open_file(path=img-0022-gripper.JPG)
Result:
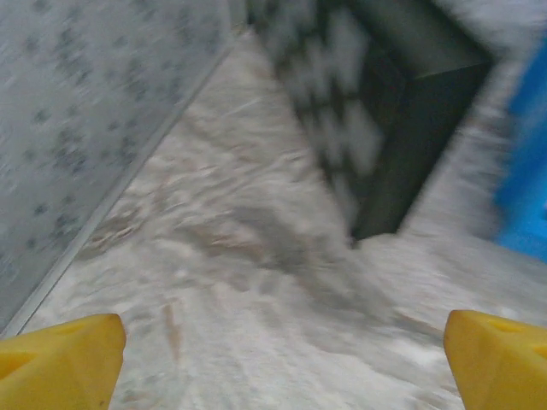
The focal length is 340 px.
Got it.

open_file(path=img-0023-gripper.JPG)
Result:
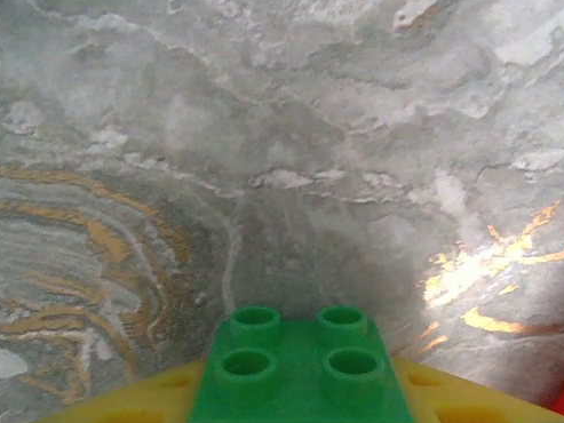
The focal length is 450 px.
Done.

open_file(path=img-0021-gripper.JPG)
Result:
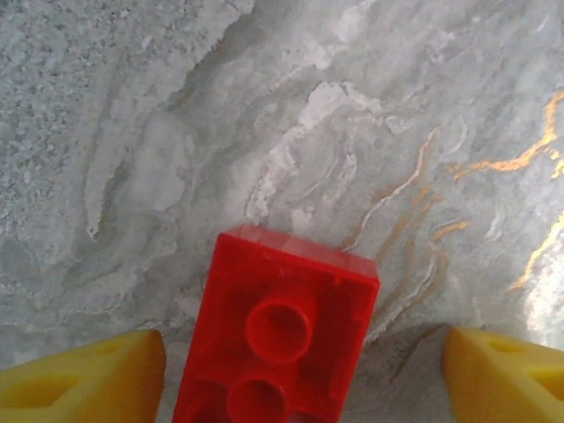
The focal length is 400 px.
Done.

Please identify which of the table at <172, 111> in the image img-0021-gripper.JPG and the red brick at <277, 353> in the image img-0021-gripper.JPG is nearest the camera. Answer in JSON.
{"answer": "red brick"}
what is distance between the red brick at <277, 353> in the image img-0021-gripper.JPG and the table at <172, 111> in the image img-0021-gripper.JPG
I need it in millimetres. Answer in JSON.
{"answer_mm": 63}
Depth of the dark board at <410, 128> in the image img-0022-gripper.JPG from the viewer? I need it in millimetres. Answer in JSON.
{"answer_mm": 177}
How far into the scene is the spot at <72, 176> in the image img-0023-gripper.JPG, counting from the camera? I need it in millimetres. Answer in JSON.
{"answer_mm": 84}
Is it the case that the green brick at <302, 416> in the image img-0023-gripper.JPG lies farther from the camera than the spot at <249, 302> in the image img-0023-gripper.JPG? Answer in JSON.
{"answer": false}
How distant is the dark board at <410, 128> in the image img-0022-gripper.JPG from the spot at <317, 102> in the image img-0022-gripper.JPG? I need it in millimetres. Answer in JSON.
{"answer_mm": 133}
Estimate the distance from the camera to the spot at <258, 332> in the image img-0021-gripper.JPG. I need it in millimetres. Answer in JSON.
{"answer_mm": 78}
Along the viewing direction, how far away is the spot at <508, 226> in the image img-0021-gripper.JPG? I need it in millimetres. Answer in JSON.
{"answer_mm": 88}
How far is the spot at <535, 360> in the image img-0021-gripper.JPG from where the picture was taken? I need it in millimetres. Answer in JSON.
{"answer_mm": 70}
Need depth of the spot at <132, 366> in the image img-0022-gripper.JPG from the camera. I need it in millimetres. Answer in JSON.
{"answer_mm": 251}
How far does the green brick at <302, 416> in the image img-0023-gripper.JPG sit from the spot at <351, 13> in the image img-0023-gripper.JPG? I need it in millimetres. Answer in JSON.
{"answer_mm": 67}
